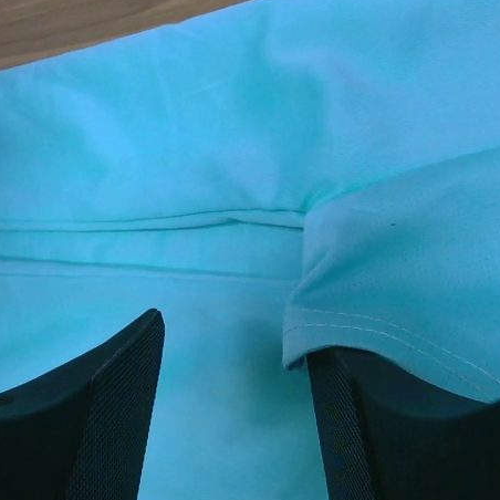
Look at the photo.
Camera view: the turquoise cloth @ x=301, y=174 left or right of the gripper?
Right.

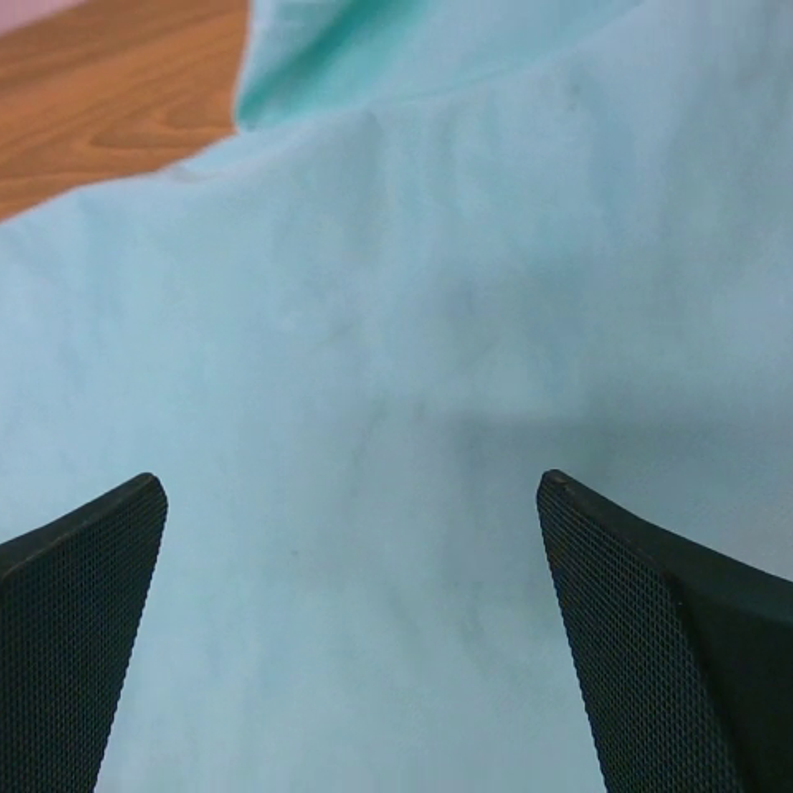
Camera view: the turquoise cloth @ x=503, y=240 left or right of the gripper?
Right.

